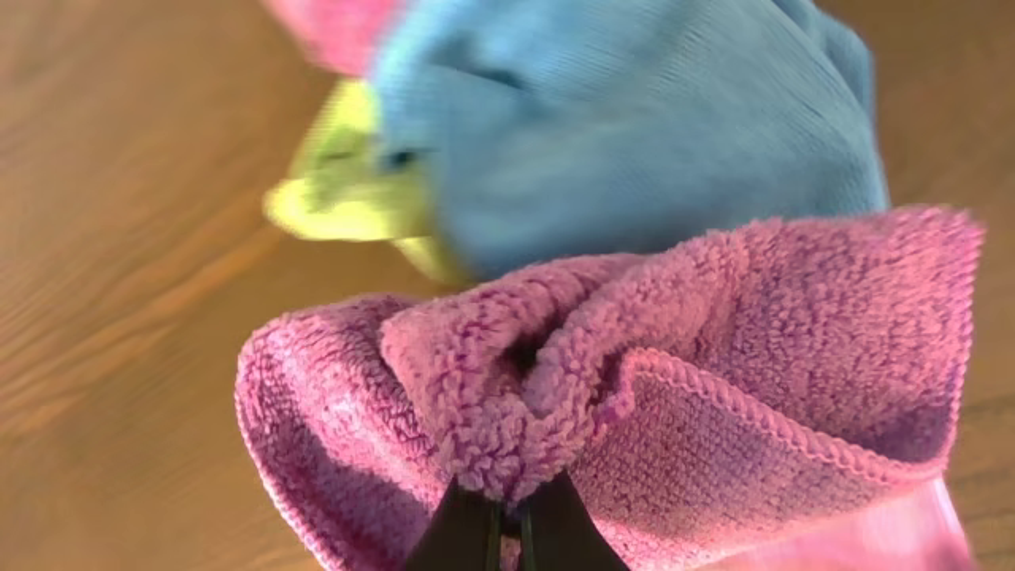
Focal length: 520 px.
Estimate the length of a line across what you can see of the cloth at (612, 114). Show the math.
Physical size ≈ 19.5 cm
Endpoints: (384, 150), (871, 75)
Size in the image = √((871 - 384)² + (150 - 75)²) = 493 px
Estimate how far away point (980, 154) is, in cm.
19.2
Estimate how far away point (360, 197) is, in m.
0.219
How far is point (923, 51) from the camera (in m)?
0.198
